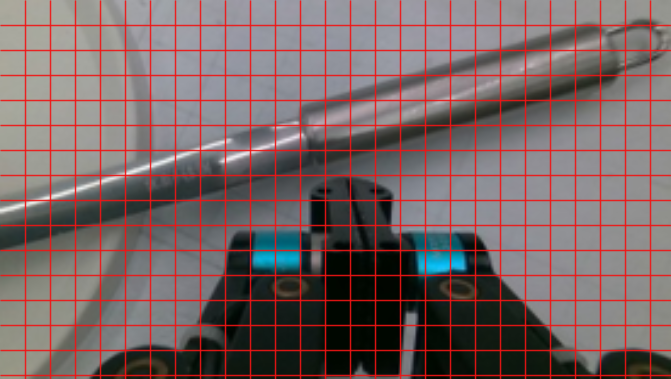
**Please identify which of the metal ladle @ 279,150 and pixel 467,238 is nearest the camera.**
Pixel 467,238

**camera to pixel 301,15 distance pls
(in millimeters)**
Around 164 millimetres

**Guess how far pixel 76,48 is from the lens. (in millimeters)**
Around 153 millimetres

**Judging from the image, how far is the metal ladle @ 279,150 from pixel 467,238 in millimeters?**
Around 75 millimetres

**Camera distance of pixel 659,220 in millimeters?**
Around 154 millimetres

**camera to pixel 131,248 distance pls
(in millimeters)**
Around 153 millimetres

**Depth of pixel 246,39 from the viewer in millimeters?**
Around 163 millimetres

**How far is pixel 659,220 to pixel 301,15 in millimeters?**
Around 141 millimetres

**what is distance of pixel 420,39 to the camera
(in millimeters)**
Around 163 millimetres

